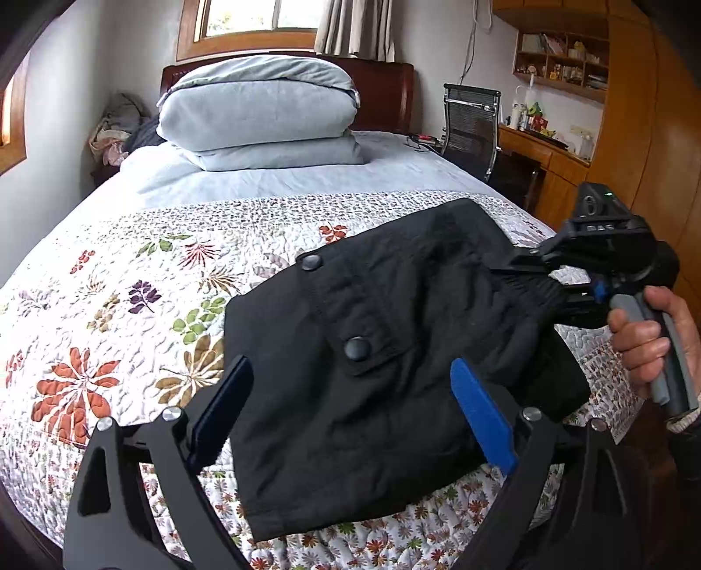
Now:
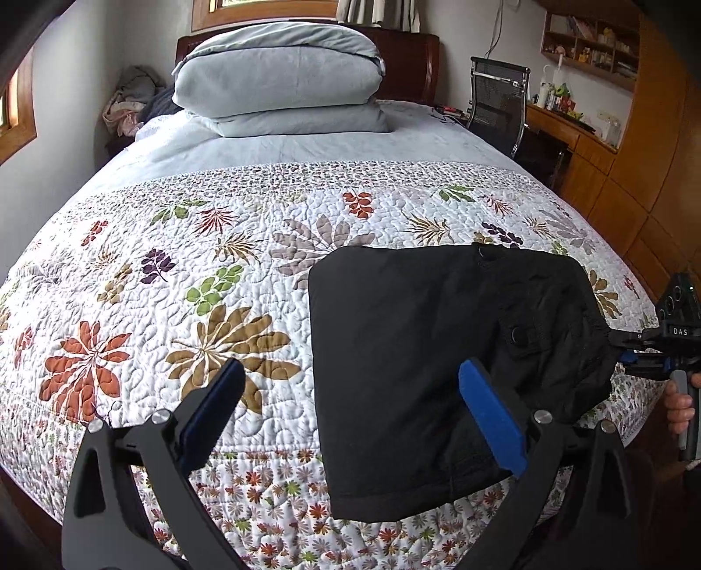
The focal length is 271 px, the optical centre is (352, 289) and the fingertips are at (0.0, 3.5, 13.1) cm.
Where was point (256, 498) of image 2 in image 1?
[245, 514]
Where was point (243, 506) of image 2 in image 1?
[233, 522]
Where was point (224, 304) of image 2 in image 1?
[209, 334]
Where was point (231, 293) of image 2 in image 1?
[215, 323]
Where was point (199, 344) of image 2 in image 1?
[186, 371]
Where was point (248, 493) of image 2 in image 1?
[237, 509]
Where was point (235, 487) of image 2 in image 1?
[224, 504]
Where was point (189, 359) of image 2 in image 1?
[177, 385]
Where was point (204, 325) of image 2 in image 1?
[191, 353]
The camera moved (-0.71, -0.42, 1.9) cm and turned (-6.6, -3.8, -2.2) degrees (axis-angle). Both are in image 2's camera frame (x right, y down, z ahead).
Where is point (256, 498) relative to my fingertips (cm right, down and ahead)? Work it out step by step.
Match in image 1: (245, 514)
Lens distortion: too large to triangulate
Depth by eye ≈ 15.7 cm
Right of the camera ≈ -7.6 cm
Down from the camera ≈ 16.7 cm
From the fingertips = (right, down, depth) - fingertips = (-7.6, 16.7, 15.7) - (0.0, 3.5, 13.1) = (-7.6, 13.2, 2.6) cm
Between the fingers? no
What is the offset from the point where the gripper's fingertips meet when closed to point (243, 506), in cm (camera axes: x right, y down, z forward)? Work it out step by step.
Match in image 1: (233, 522)
Lens distortion: too large to triangulate
Depth by eye ≈ 15.0 cm
Right of the camera ≈ -8.7 cm
Down from the camera ≈ 17.3 cm
From the fingertips = (right, down, depth) - fingertips = (-8.7, 17.3, 15.0) - (0.0, 3.5, 13.1) = (-8.7, 13.8, 1.9) cm
Between the fingers? no
